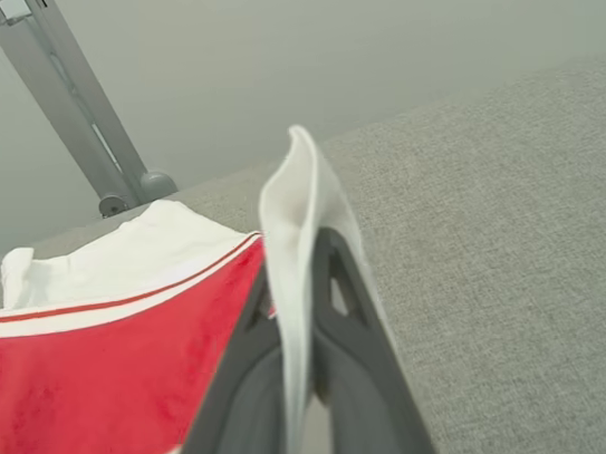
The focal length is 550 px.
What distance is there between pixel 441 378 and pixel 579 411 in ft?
0.152

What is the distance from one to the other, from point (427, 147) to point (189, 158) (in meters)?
0.434

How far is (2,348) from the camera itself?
265 millimetres

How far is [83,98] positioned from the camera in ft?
2.092

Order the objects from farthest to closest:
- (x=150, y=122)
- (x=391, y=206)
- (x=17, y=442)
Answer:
(x=150, y=122) > (x=391, y=206) > (x=17, y=442)

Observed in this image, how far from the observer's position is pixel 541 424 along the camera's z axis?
187 mm

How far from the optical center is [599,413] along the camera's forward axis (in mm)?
186

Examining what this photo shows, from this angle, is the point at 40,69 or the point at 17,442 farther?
the point at 40,69

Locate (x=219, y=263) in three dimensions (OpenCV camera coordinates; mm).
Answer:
(-43, 19, 287)

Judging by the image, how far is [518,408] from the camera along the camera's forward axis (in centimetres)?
19.3

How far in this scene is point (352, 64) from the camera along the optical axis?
2.174 feet

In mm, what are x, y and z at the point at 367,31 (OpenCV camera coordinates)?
(77, -231, 642)

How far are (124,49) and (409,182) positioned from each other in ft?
1.431

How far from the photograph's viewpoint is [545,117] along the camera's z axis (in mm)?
335

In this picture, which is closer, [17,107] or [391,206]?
[391,206]

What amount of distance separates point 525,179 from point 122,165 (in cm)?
54.0

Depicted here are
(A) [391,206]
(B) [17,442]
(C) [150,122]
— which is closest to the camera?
(B) [17,442]

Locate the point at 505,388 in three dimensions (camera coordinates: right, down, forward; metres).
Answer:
(0.072, 0.057, 0.200)

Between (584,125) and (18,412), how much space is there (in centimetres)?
32.4

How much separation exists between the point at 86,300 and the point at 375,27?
1.599ft

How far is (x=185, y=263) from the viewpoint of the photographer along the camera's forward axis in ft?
0.990

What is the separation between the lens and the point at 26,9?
0.565 meters

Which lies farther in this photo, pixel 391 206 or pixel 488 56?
pixel 488 56
